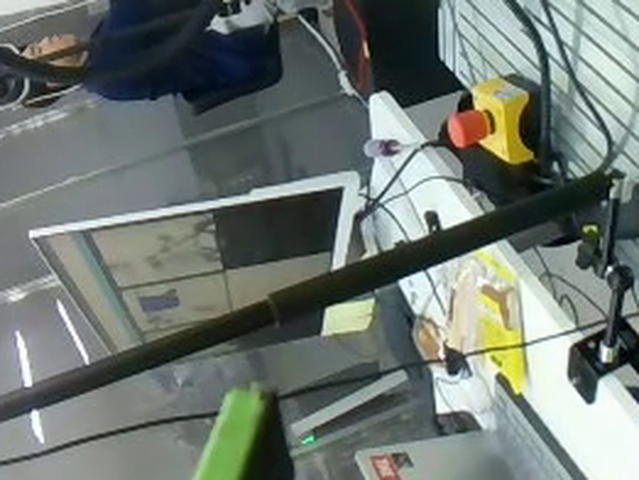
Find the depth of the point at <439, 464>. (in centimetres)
115.7 centimetres.
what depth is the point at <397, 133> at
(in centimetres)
109.7 centimetres.
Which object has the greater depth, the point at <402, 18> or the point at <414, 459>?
The point at <402, 18>.
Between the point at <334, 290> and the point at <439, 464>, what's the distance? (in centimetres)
62.3 centimetres.
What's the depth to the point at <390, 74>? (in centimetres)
239.6 centimetres.
